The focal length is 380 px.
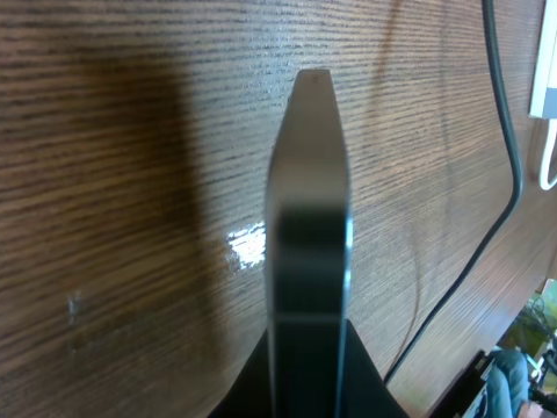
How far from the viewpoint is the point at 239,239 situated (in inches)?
5.05

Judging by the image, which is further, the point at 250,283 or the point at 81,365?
the point at 250,283

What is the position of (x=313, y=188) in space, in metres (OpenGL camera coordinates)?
(0.005, 0.003, -0.050)

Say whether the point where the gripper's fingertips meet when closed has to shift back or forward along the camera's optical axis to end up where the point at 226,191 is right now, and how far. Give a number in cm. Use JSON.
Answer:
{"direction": "forward", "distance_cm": 2.3}

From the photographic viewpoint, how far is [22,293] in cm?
9.0

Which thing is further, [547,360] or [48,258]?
[547,360]

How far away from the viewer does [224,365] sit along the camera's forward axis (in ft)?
0.476

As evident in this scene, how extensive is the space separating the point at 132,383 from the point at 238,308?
0.041 metres

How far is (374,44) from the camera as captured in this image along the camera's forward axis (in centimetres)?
14.1

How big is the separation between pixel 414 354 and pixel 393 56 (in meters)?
0.252

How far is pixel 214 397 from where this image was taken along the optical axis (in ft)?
0.486

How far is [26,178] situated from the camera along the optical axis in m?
0.082

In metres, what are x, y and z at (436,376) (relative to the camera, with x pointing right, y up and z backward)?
(0.171, -0.181, -0.392)

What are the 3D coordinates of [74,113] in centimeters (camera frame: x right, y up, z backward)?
(-4.4, 2.1, -8.4)

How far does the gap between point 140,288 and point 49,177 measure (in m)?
0.040

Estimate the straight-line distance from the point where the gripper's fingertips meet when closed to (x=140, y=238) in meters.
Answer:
0.051

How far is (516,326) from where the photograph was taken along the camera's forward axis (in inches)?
86.75

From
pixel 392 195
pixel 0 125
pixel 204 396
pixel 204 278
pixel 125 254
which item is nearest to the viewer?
pixel 0 125

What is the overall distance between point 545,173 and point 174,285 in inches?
14.71

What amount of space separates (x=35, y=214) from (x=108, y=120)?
0.085 feet

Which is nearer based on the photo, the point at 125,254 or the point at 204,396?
the point at 125,254

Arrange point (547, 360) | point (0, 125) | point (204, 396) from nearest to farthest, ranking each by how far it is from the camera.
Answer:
point (0, 125) < point (204, 396) < point (547, 360)

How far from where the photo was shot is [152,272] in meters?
0.110

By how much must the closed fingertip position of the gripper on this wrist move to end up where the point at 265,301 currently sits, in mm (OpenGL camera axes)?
(-11, -2, -54)

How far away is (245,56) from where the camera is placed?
106mm

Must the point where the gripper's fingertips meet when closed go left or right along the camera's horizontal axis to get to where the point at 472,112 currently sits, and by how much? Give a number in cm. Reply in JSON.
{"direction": "right", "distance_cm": 11.3}

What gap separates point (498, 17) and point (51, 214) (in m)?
0.235
